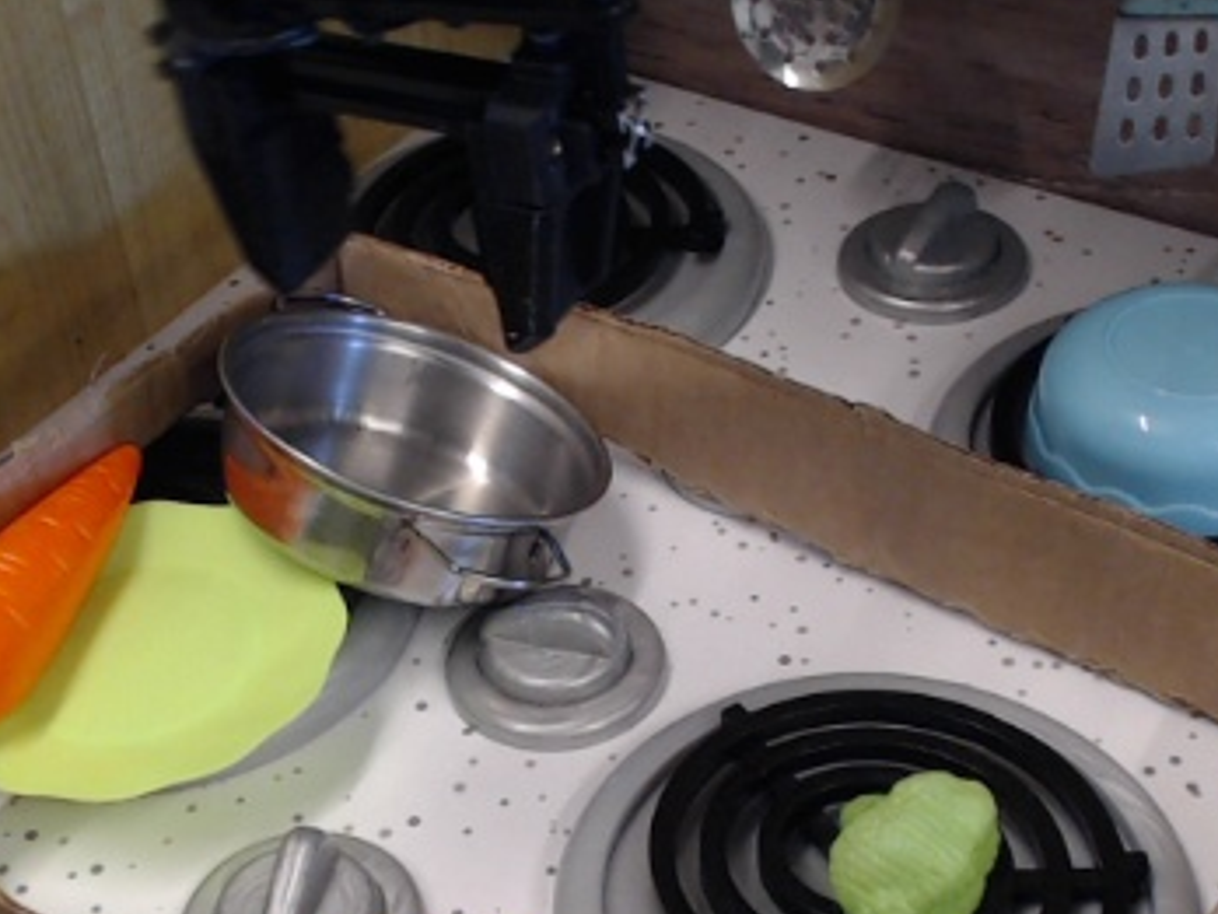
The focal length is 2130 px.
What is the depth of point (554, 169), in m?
0.356
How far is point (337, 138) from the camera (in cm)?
41.1
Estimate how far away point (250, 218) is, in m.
0.399
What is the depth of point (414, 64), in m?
0.369
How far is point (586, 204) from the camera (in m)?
0.385
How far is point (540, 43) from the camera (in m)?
0.354
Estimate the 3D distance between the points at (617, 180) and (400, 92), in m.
0.041
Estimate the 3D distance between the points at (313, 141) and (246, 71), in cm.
2.5
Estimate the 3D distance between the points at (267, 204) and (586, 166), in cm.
6.8
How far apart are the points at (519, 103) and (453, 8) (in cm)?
1.8
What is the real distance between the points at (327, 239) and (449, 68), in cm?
6.0
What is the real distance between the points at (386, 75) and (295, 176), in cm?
4.1
